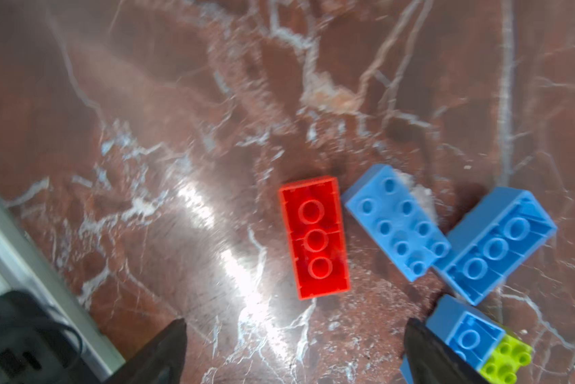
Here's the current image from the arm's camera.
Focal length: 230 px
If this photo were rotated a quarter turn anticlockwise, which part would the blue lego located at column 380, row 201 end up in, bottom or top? Top.
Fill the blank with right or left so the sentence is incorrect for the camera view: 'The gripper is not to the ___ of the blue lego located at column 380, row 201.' Left.
